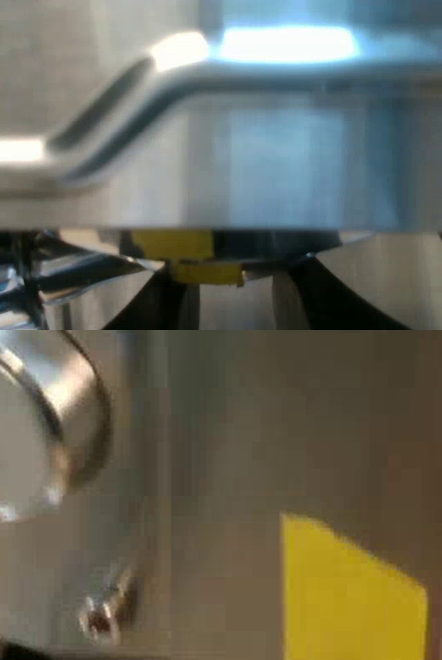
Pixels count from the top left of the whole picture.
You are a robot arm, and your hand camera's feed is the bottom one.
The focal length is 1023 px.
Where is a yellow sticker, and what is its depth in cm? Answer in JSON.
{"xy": [354, 618], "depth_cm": 17.7}
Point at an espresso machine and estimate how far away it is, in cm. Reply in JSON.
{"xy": [341, 368], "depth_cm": 16.0}
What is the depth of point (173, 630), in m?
0.20
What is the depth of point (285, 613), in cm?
18.4
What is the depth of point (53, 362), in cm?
17.1
